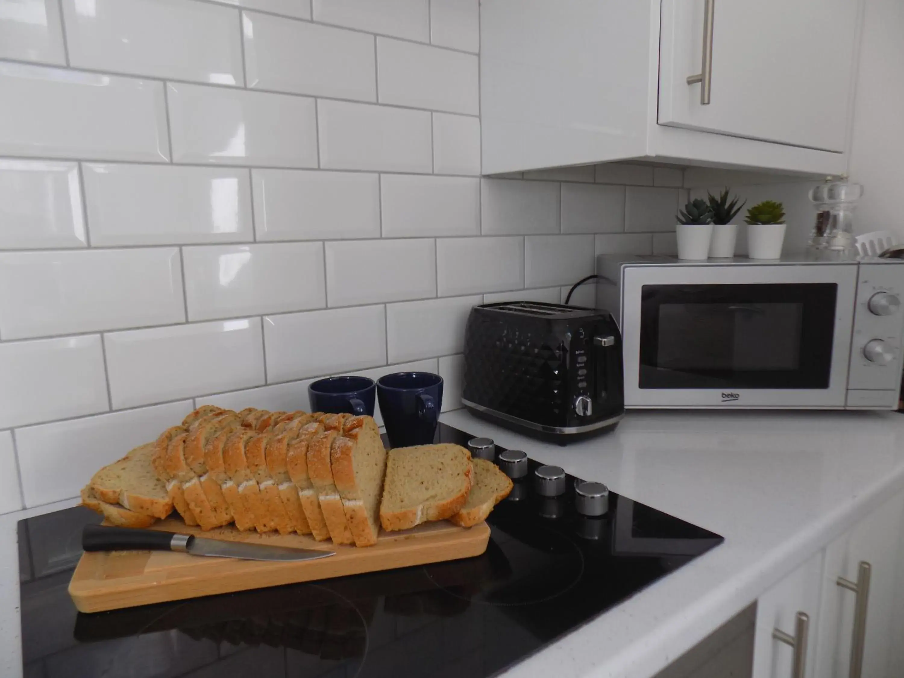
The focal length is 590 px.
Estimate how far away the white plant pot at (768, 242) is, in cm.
109.4
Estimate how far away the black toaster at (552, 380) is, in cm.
92.5
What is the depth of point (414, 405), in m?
0.855
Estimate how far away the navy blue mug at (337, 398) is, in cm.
81.6
